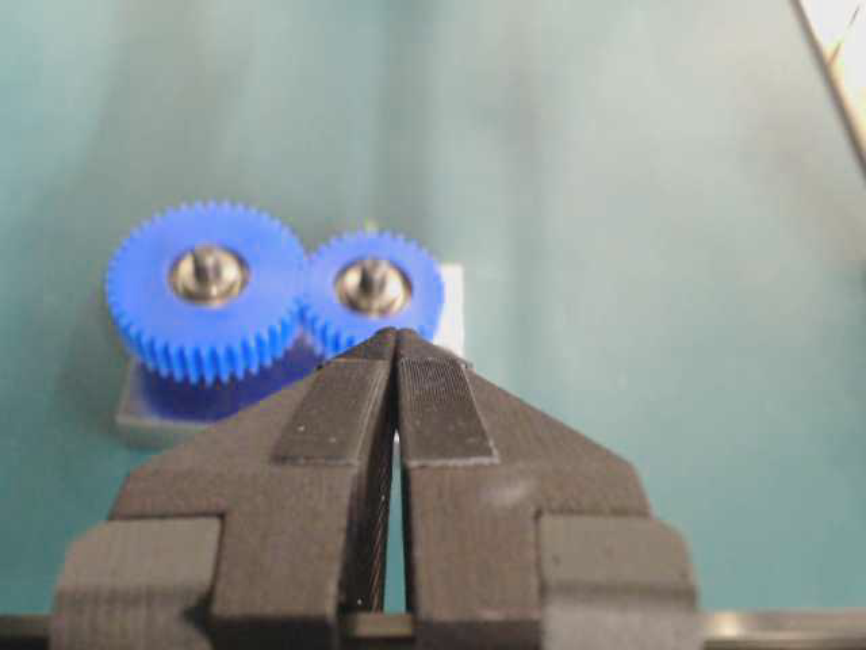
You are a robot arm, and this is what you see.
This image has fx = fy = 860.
the larger blue plastic gear near (x=187, y=341) width estimate: 3.0 inches
the larger blue plastic gear near (x=187, y=341) depth from viewpoint: 13.1 inches
